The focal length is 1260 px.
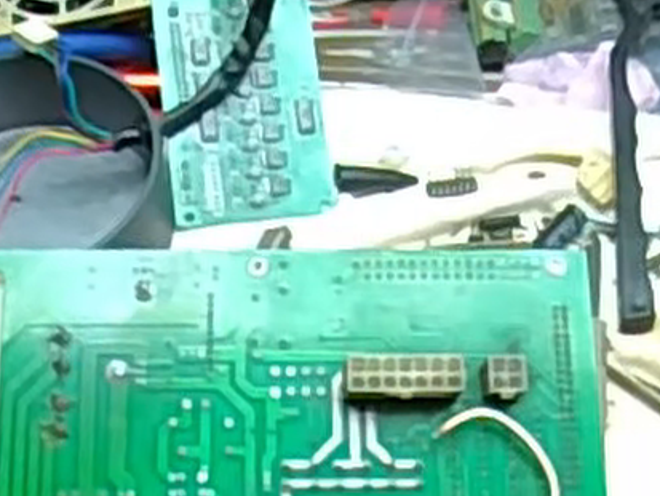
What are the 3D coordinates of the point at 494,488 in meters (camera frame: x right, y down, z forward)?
(0.044, 0.064, 0.339)

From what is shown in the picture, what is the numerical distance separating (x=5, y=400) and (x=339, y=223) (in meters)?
0.162

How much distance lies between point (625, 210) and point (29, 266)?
21.2 centimetres

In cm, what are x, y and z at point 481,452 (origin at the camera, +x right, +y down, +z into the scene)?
(4.0, 5.5, 34.2)

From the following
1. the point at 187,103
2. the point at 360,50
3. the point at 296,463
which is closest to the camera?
the point at 296,463

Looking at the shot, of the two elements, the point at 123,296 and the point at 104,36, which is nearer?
the point at 123,296

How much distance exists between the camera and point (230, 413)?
339 millimetres

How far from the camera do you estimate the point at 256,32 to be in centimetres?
45.3

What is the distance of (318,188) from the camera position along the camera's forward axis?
467 mm

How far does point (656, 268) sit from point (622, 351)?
44 mm

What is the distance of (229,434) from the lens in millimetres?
338

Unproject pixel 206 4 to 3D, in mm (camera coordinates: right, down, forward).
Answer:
(-46, -91, 471)

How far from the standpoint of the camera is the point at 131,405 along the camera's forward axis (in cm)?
33.8

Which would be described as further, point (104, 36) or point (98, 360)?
point (104, 36)

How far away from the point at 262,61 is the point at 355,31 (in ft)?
0.230

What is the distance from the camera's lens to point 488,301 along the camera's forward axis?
1.155ft

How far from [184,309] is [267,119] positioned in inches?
5.47

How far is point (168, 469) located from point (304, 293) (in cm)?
6.0

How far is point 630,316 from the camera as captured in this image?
42.2cm

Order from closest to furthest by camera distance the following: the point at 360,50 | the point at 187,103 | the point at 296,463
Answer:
the point at 296,463 → the point at 187,103 → the point at 360,50

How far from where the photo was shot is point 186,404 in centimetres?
34.0

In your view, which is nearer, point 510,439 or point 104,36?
point 510,439

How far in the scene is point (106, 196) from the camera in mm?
472
